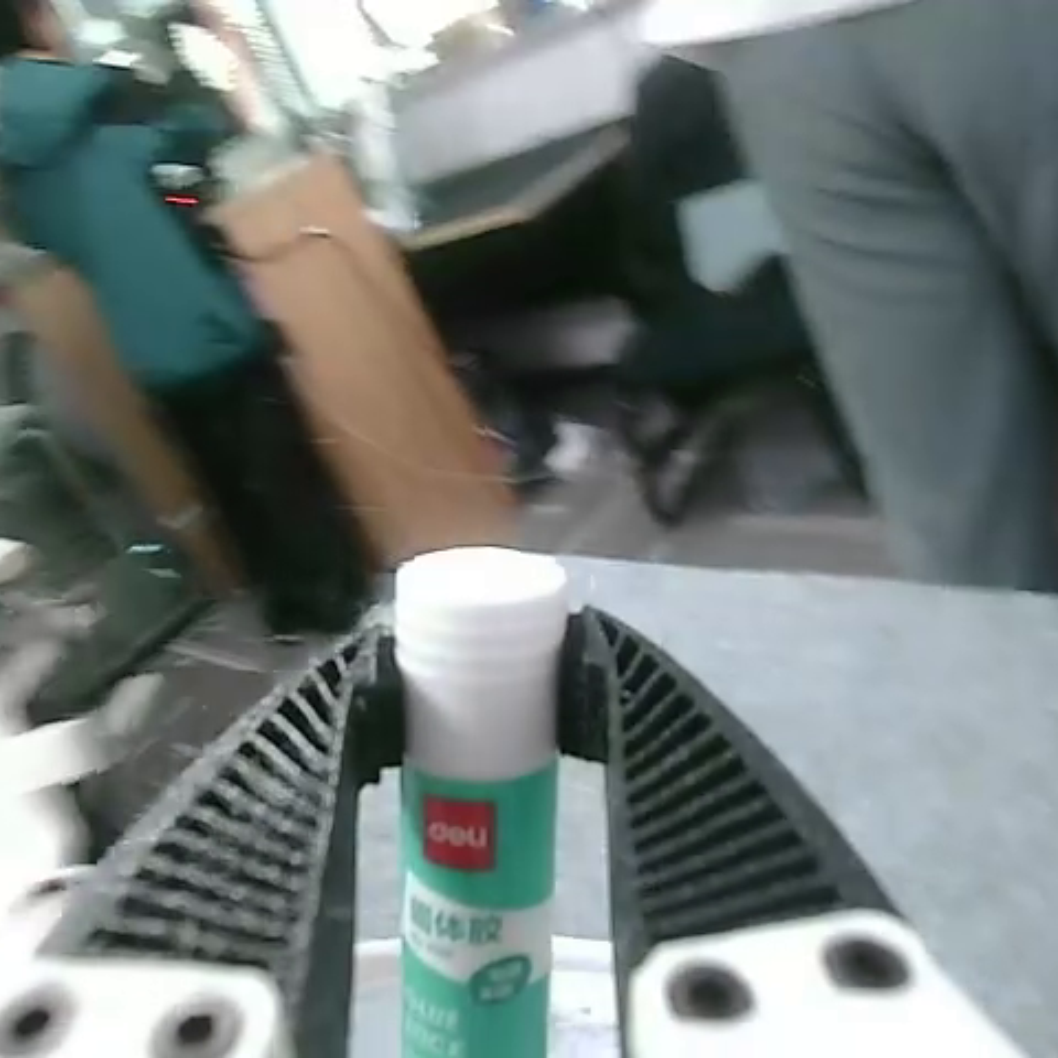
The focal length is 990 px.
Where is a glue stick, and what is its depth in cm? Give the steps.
Location: (477, 748)
Opposite edges: (402, 802), (556, 802)
Span in pixels = 556 − 402 = 154 px
Real span ≈ 2.0 cm
Depth = focal length × real span / span in pixels = 990 × 2.0 / 154 = 12.9 cm
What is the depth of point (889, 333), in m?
0.702
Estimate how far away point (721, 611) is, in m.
0.630
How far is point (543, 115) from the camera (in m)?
2.335
